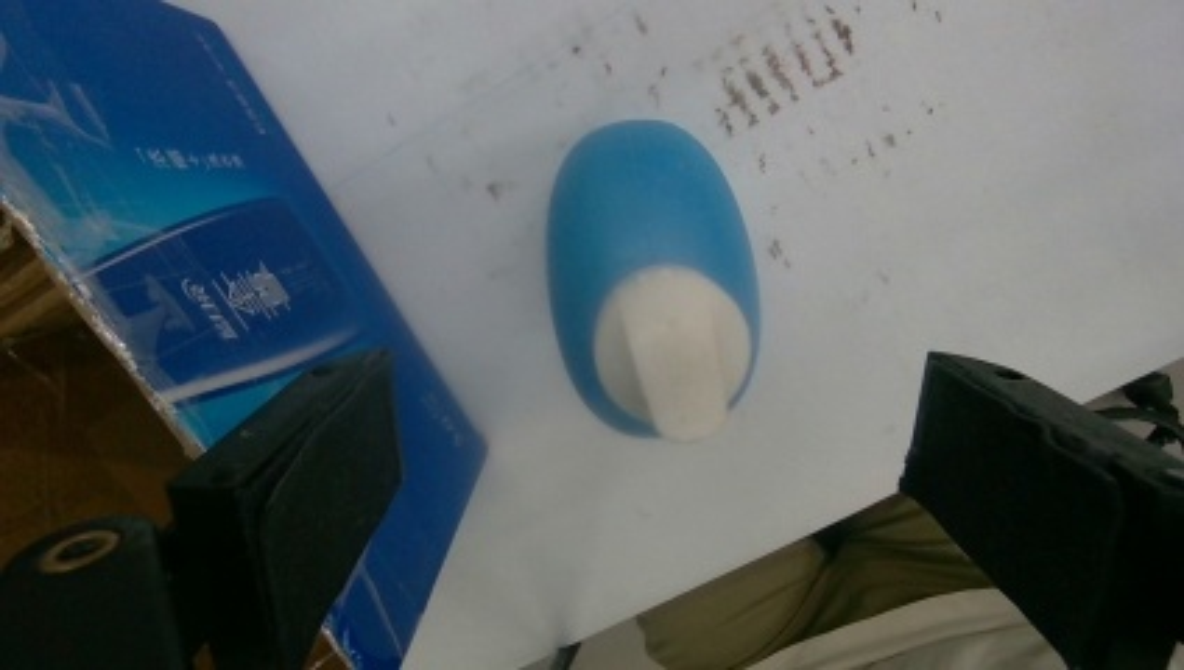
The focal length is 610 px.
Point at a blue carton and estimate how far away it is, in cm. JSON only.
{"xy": [166, 202], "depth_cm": 18.6}
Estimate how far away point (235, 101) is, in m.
0.257
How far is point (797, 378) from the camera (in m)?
0.330
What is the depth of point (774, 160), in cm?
29.9
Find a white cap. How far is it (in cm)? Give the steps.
Position in the image: (671, 328)
Edge pixels: (607, 305), (735, 391)
Span in the image = sqrt((735 - 607)^2 + (391 - 305)^2) = 154 px
Real span ≈ 3.2 cm
Distance = focal length * real span / span in the image = 610 * 3.2 / 154 = 12.7 cm
